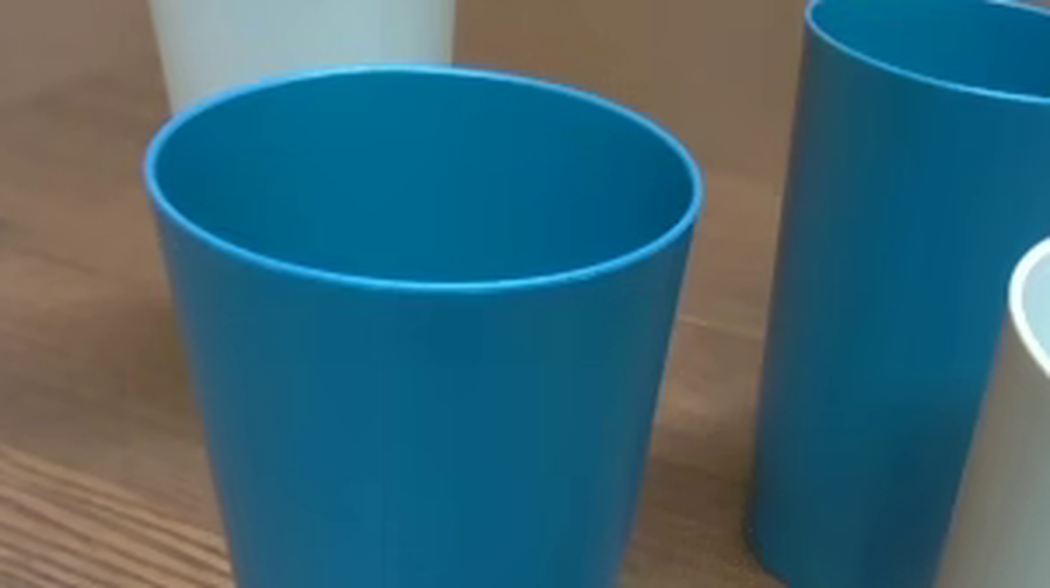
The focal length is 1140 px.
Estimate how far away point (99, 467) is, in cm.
36.8
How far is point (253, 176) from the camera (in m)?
0.212
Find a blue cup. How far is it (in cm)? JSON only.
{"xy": [428, 218], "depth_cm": 23.6}
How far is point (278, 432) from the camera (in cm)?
17.2
